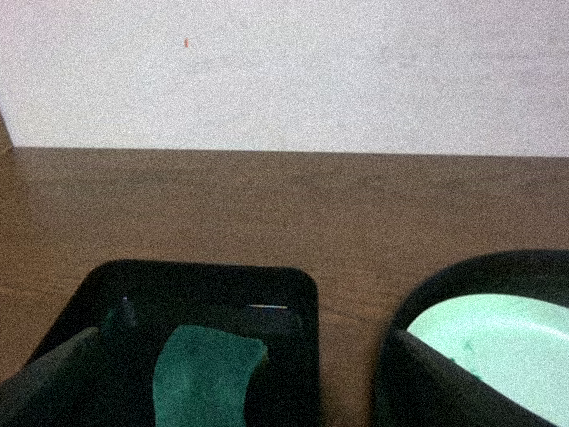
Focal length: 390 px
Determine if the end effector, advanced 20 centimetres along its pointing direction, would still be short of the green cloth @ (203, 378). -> no
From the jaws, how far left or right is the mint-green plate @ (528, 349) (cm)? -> My estimate is 20.4 centimetres right.
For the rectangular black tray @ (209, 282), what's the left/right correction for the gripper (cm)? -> I'd say 3.1 centimetres left.
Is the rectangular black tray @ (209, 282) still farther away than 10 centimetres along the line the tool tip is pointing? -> yes
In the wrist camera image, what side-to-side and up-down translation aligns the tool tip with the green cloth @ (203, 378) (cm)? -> Just 2.6 centimetres left and 13.0 centimetres down.
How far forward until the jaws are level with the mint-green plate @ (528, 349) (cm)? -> Approx. 13.3 centimetres.
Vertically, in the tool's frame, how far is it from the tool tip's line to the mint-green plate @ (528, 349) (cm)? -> 13.6 centimetres down relative to the gripper axis.
